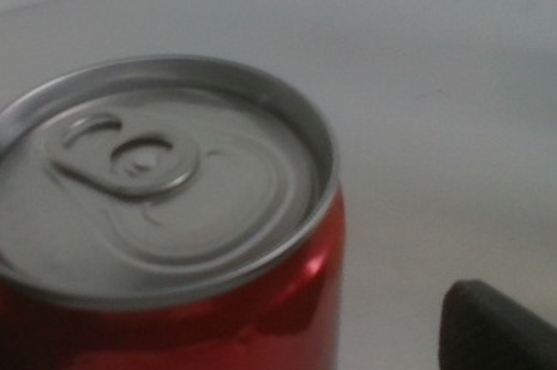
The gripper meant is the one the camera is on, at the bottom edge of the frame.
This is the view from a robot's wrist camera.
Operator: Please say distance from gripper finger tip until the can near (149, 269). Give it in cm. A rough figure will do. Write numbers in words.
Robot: Three centimetres.
